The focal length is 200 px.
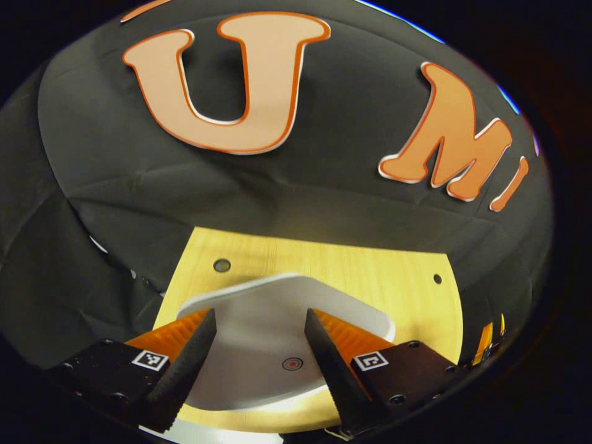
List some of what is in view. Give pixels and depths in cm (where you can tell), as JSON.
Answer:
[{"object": "bin lid", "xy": [263, 346]}, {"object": "wooden table", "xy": [356, 265], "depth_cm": 69.2}]

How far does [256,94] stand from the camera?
9.04 inches

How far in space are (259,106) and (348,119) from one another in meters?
0.146

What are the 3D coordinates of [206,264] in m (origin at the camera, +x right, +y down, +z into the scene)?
(-0.285, 0.157, 0.579)

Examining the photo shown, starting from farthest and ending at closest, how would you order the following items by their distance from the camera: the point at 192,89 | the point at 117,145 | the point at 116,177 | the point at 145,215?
1. the point at 145,215
2. the point at 116,177
3. the point at 117,145
4. the point at 192,89

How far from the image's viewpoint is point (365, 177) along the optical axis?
38.6 centimetres

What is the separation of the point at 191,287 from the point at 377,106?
68.3cm

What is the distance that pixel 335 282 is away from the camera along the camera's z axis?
63.4 cm

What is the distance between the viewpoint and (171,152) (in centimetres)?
33.3

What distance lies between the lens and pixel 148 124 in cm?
26.6

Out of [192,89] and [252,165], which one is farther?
[252,165]

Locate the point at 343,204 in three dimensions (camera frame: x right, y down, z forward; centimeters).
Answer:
(11.5, -4.7, 46.5)

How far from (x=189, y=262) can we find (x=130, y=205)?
0.289 metres

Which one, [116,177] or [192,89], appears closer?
[192,89]

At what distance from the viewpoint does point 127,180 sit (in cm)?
34.1

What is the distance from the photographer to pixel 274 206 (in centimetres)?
48.8

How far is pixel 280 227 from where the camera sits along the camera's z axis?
1.882 ft

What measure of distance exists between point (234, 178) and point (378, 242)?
0.522 m
